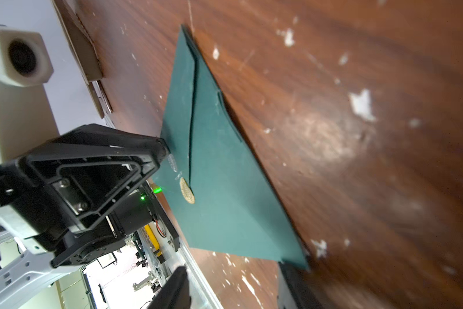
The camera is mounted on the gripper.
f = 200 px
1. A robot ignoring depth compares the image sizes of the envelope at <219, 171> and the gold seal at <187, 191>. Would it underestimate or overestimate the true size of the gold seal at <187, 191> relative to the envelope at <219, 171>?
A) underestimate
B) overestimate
A) underestimate
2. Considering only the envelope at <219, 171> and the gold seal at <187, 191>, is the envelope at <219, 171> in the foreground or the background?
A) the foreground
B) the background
A) the foreground
